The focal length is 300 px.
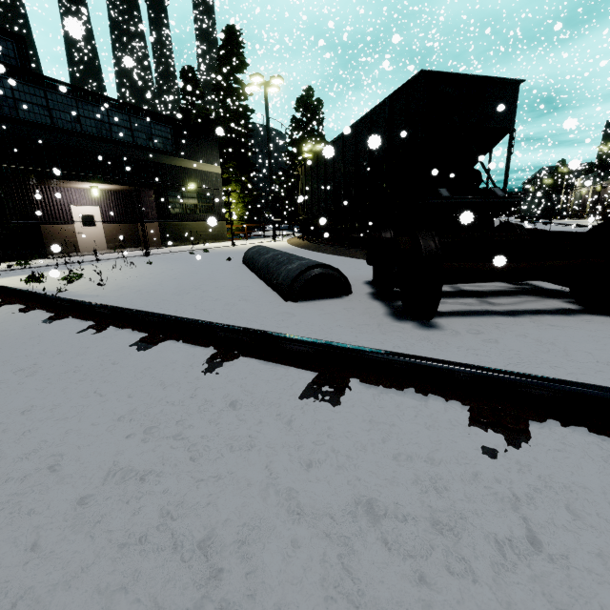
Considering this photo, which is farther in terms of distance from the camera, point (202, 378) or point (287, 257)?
point (287, 257)

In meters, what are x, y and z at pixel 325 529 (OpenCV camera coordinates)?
(0.07, 0.72, 0.98)

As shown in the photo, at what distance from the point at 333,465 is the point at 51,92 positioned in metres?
19.8

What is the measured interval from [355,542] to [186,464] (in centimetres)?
73

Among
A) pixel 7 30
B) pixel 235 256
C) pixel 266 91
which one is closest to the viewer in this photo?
pixel 235 256

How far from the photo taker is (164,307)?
4137 mm

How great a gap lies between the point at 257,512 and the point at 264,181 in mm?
42607

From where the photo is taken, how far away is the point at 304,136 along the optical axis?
3678cm

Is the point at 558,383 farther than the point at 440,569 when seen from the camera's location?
Yes

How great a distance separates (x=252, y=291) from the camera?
16.8 feet

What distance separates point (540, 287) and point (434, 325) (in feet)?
9.29

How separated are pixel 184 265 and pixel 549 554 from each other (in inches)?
383

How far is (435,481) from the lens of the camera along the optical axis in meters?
1.13

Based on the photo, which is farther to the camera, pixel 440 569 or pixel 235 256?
pixel 235 256

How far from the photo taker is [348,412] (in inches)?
60.7

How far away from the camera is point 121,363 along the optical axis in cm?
222

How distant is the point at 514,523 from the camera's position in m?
0.98

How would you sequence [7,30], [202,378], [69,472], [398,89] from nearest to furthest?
[69,472] → [202,378] → [398,89] → [7,30]

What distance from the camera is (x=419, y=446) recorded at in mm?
1297

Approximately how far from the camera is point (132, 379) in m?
1.99

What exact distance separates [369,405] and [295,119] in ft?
133

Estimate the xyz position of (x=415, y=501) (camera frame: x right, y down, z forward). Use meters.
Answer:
(0.38, 0.69, 1.06)

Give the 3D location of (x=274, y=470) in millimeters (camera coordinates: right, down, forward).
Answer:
(-119, 655, 1208)
